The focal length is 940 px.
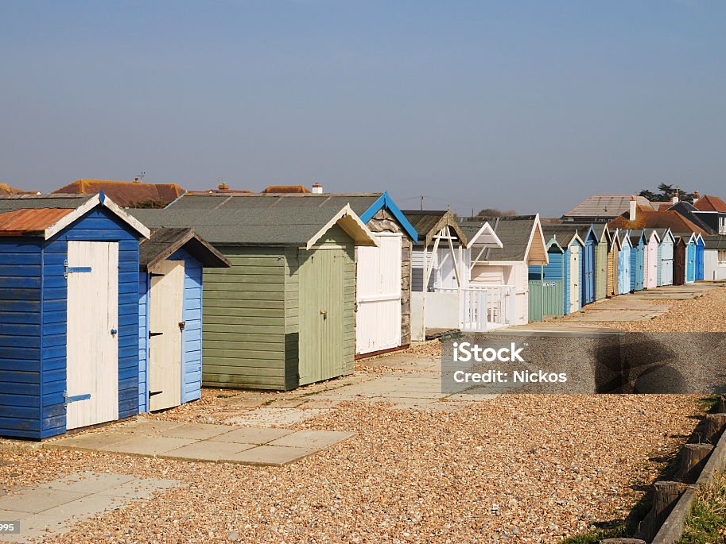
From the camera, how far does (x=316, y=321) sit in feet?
50.0

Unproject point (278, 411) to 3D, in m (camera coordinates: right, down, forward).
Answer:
(-1.15, 1.91, 12.80)

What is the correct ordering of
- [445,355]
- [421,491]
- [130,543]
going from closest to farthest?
1. [130,543]
2. [421,491]
3. [445,355]

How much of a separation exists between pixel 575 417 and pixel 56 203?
695cm

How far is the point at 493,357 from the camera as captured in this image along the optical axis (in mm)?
19769

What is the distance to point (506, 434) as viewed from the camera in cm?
1106

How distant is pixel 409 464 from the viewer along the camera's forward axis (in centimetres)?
949

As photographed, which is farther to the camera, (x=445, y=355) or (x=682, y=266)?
(x=682, y=266)

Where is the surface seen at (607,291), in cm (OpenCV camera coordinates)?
(1068, 87, 4083)

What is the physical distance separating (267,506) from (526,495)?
89.1 inches

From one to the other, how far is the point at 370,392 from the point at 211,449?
187 inches

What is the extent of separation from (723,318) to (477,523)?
2282 centimetres

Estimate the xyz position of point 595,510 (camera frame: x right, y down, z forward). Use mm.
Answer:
(1902, 1954, 7666)

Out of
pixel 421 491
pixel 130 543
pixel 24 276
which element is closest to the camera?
pixel 130 543

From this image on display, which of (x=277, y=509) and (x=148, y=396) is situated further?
(x=148, y=396)

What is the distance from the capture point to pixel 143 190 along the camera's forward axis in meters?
62.4

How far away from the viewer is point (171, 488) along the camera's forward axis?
8.54m

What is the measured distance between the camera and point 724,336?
22589 millimetres

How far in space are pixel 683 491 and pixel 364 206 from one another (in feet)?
40.1

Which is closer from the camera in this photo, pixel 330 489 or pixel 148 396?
pixel 330 489

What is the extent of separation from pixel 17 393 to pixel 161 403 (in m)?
2.62

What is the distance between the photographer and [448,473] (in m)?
9.09

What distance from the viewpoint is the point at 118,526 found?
731 centimetres
